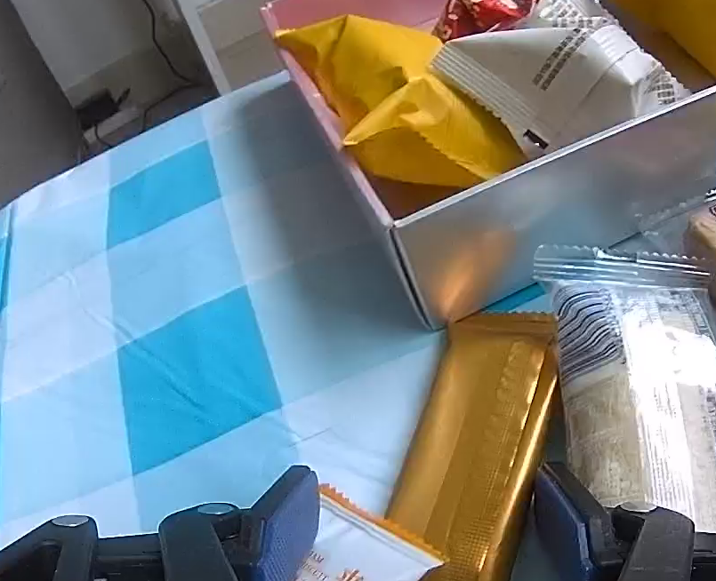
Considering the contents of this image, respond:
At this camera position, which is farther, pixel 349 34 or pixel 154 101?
pixel 154 101

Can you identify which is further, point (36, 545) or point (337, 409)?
point (337, 409)

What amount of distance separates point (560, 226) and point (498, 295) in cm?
2.9

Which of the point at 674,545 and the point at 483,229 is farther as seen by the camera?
the point at 483,229

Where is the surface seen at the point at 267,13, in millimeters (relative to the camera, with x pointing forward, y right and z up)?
(304, -47, 135)

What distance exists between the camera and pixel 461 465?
160 millimetres

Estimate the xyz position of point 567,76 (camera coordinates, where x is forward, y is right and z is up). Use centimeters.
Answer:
(19.5, 6.4, 6.8)

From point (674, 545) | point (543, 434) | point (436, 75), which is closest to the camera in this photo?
point (674, 545)

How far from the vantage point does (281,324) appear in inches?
8.74

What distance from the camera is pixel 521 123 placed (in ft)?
0.685

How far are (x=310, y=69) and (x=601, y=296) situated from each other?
6.03 inches

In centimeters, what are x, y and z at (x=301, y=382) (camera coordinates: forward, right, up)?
(20.4, -1.8, -2.8)

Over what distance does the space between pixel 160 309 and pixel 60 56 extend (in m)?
0.983

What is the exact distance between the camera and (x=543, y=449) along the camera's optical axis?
0.162 metres

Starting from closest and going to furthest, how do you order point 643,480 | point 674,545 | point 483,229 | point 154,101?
point 674,545 < point 643,480 < point 483,229 < point 154,101

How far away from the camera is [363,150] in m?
0.202

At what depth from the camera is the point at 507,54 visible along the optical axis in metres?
0.202

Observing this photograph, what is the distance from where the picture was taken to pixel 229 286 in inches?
9.48

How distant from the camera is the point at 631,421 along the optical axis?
5.45 inches

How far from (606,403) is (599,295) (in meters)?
0.031

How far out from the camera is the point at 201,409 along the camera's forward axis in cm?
20.7

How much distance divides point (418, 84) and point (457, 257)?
62 millimetres

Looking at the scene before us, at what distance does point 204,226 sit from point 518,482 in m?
0.171
